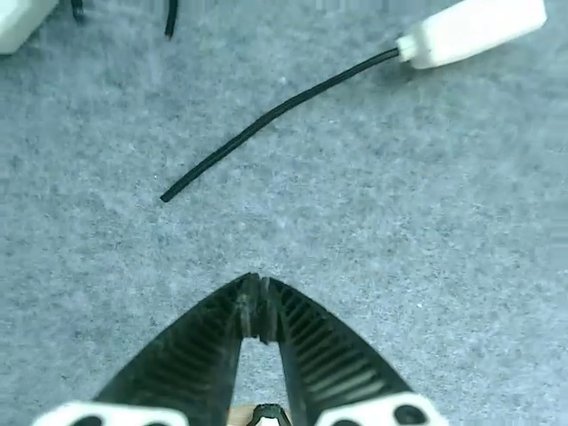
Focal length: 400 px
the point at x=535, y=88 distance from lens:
19 centimeters.
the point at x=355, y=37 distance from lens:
18 centimeters.
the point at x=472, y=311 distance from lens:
23 centimeters.
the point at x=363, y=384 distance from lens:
9 centimeters.
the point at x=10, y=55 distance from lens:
18 centimeters.
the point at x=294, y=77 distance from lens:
19 centimeters.
